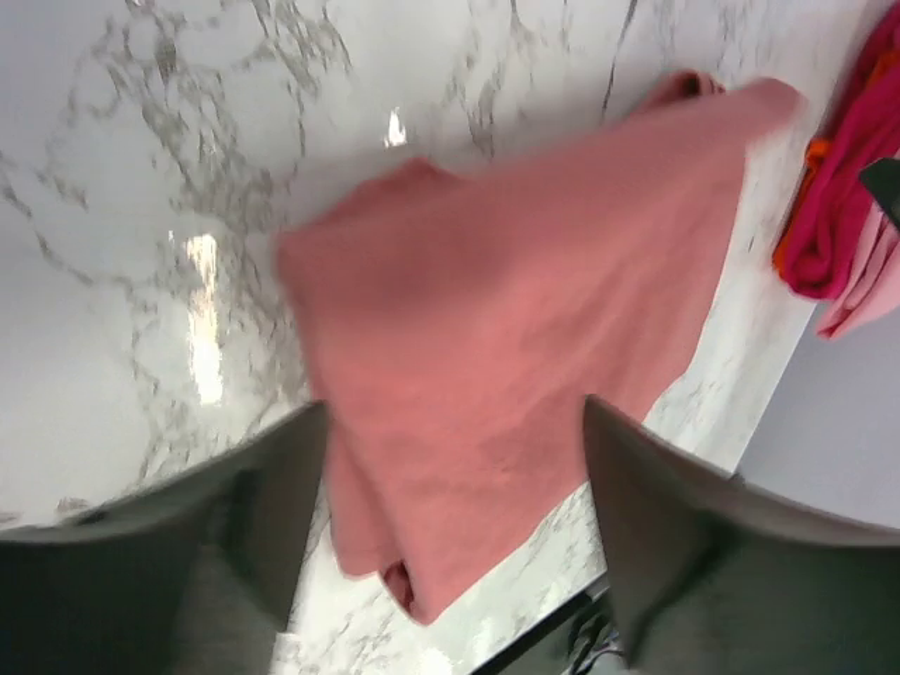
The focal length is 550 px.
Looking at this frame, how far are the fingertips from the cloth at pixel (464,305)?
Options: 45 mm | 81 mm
45 mm
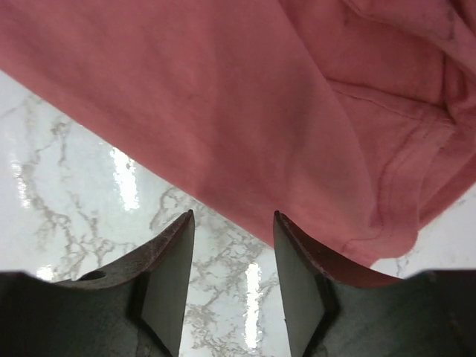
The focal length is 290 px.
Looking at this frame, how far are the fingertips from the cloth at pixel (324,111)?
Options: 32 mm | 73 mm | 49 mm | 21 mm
73 mm
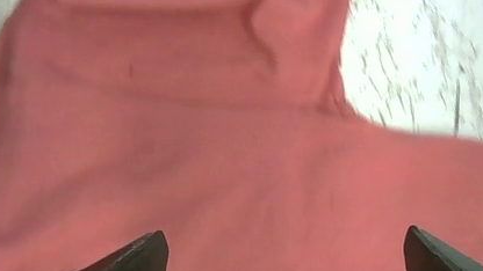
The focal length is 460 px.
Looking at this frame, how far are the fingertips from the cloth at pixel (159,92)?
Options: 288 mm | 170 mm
170 mm
